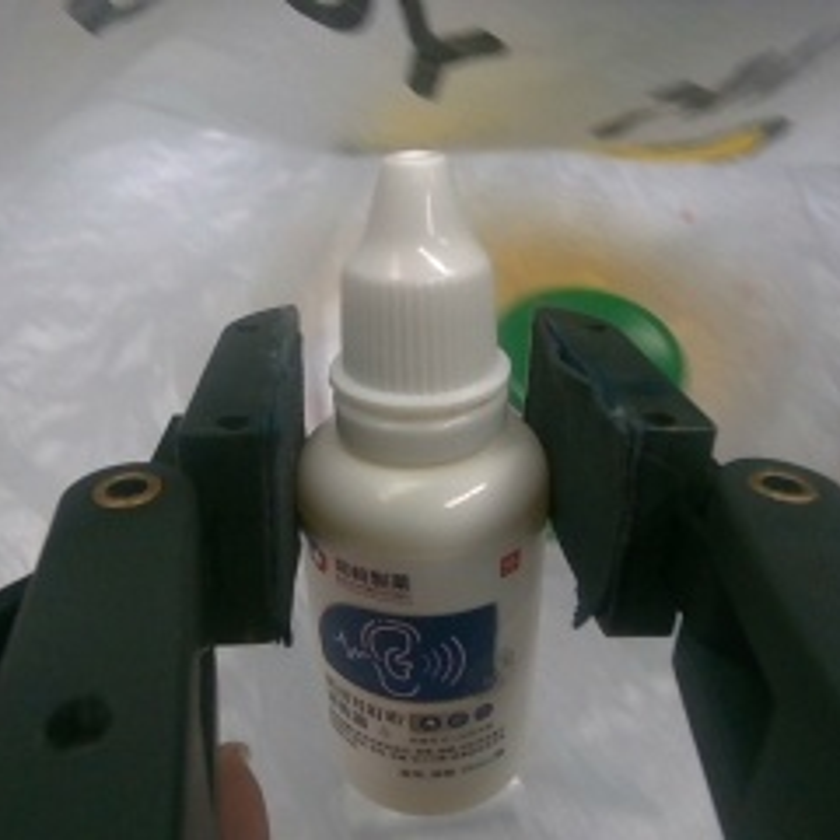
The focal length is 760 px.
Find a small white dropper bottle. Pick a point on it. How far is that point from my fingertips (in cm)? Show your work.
Where the fingertips would meet: pixel (409, 387), depth ≈ 10.8 cm
Small white dropper bottle: pixel (421, 526), depth ≈ 7.9 cm
Forward = object depth - fingertip depth = 7.9 - 10.8 = -2.9 cm
Right of the fingertips ≈ 0.0 cm
Down from the fingertips ≈ 1.6 cm
Straight-line distance = √(forward² + right² + down²) = √((-2.9)² + 0.0² + 1.6²) = 3.3 cm
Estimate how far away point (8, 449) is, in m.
0.185
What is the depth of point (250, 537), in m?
0.074
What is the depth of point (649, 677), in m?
0.161
